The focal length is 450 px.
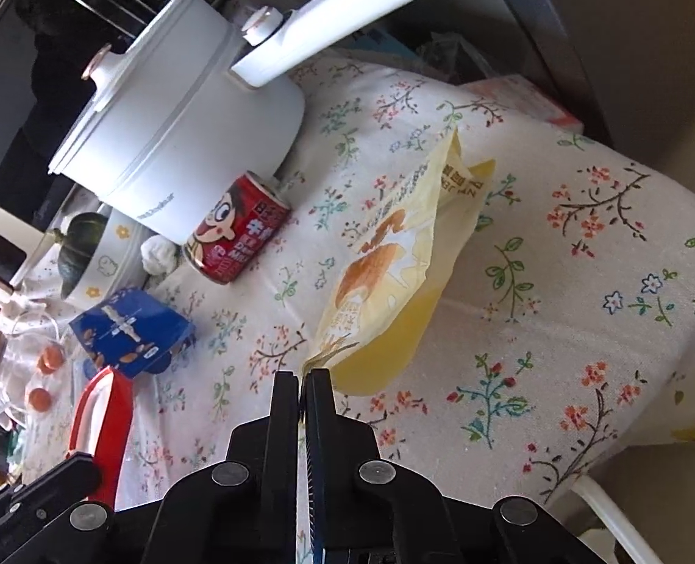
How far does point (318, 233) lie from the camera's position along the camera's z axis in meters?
0.33

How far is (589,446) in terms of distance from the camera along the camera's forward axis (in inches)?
5.98

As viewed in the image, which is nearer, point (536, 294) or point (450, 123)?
point (536, 294)

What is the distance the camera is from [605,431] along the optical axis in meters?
0.15

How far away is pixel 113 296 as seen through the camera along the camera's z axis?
45.8 centimetres

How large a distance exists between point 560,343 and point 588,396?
2.7 centimetres

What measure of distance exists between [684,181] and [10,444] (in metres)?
1.54

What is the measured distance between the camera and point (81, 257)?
475mm

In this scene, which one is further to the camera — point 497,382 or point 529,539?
point 497,382

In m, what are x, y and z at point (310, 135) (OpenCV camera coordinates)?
(-0.033, -0.136, 0.408)

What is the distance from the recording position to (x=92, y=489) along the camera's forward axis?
178 millimetres

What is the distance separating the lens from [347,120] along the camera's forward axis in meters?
0.38

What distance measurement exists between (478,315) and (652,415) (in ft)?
0.39

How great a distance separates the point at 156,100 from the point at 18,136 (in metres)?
0.35

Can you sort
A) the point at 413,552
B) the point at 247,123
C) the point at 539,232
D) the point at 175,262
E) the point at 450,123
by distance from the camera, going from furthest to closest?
1. the point at 175,262
2. the point at 247,123
3. the point at 450,123
4. the point at 539,232
5. the point at 413,552

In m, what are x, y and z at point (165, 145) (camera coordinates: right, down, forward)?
(-0.145, -0.110, 0.333)

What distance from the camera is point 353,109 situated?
1.254 feet
